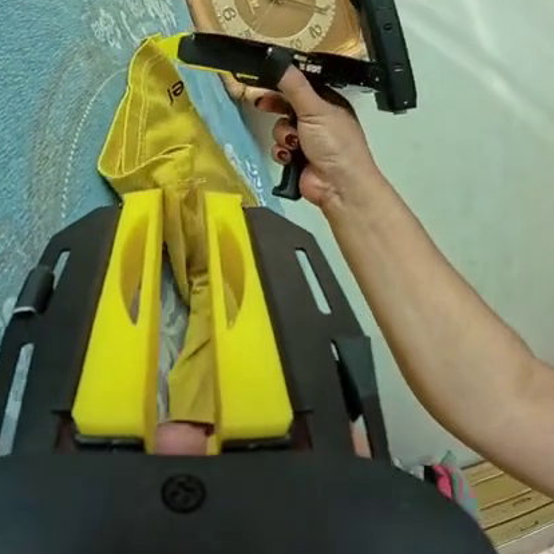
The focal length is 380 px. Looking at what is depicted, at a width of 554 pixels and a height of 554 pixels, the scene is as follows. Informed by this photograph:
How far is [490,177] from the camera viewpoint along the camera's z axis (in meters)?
1.270

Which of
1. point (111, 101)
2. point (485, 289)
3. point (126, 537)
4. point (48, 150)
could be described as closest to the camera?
point (126, 537)

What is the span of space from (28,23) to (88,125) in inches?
3.82

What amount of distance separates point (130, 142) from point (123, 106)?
0.048 metres

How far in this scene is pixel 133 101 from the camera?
1.112 feet

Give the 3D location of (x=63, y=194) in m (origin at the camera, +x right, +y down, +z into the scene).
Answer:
(-0.140, -0.052, 0.218)

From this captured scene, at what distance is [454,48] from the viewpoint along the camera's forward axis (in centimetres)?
104.6

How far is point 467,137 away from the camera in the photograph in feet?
3.909

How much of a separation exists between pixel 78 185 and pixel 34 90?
76 millimetres

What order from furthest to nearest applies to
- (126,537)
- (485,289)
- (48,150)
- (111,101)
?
(485,289) → (111,101) → (48,150) → (126,537)

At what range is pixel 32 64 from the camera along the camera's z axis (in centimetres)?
19.7

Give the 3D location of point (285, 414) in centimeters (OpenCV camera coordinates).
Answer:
(0.2, 2.6, 7.2)

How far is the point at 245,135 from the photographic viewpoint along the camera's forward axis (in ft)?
3.124

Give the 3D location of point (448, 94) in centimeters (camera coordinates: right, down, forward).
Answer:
(60.1, -56.5, 111.6)

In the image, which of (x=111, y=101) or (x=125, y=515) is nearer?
(x=125, y=515)

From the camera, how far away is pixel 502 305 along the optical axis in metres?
1.571

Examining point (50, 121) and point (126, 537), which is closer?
point (126, 537)

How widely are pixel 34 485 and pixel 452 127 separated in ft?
4.577

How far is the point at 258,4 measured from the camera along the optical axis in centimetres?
83.1

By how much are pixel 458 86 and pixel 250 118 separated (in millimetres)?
715

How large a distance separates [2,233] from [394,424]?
210.6 centimetres

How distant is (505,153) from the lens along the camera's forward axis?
1.231 m

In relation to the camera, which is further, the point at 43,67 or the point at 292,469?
the point at 43,67
